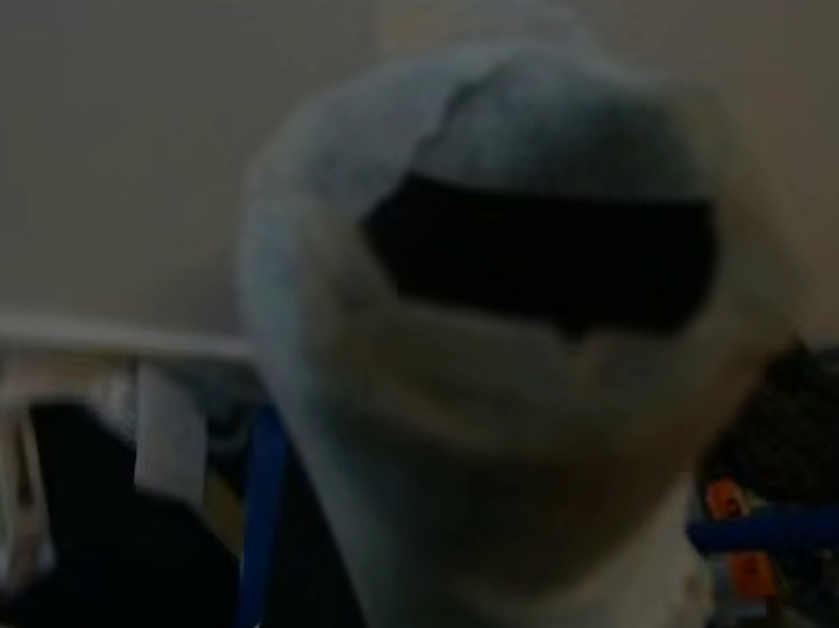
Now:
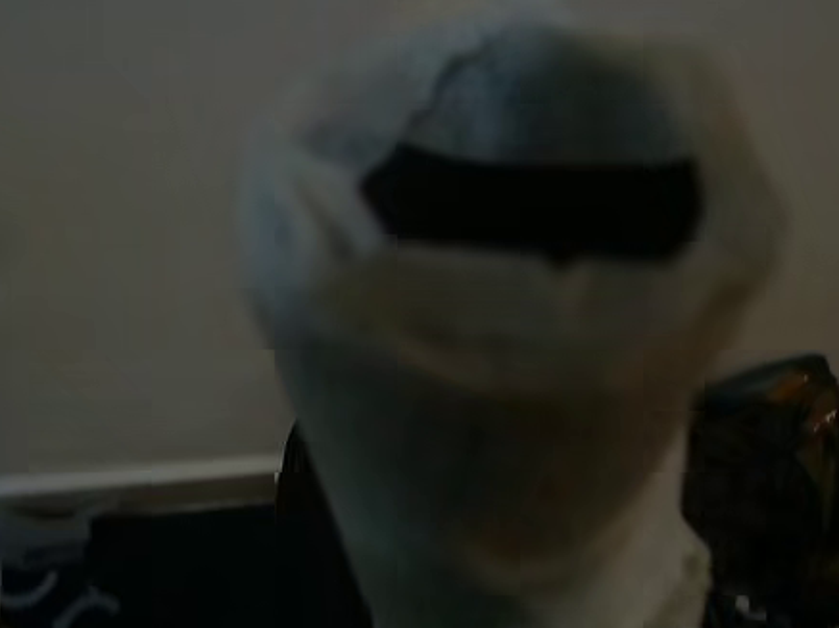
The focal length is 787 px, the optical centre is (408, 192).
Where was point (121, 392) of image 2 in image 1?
hidden
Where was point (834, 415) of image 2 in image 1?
out of view
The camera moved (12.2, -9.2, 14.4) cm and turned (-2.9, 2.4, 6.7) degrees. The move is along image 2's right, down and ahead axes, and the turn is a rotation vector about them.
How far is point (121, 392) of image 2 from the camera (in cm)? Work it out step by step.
Match in image 1: hidden, so can't triangulate
Depth ≈ 52.0 cm
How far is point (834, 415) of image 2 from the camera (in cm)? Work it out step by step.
Match in image 1: out of view, so can't triangulate
Depth ≈ 65.4 cm
